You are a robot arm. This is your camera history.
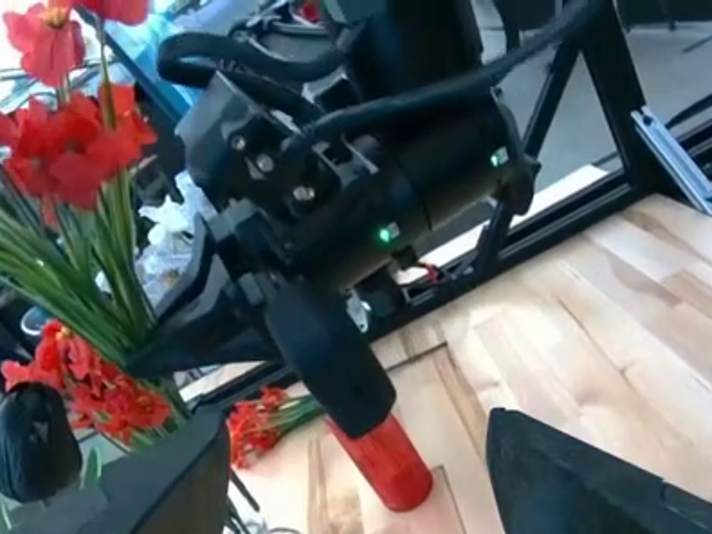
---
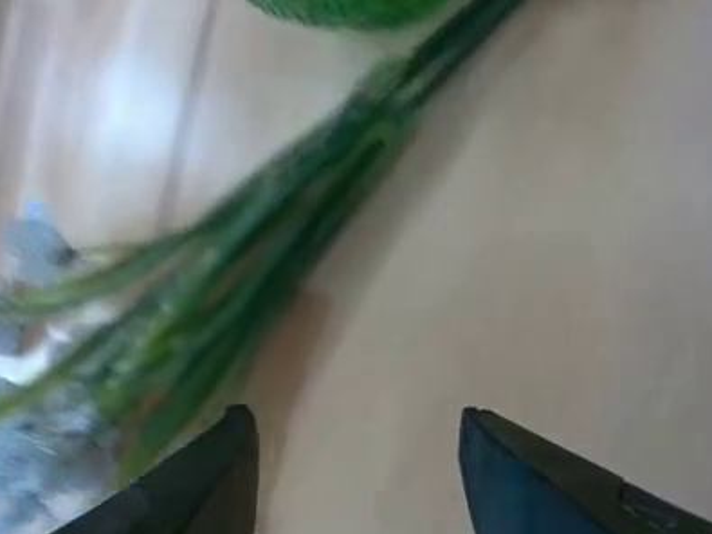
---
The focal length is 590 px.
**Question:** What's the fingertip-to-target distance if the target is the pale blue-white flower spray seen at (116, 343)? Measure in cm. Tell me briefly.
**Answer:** 9.5 cm, roughly.

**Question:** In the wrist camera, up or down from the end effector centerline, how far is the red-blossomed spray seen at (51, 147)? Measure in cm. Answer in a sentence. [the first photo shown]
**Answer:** You need 4.5 cm up.

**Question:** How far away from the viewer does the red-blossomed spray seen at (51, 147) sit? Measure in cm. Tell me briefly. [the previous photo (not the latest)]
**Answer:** 22.5 cm, roughly.

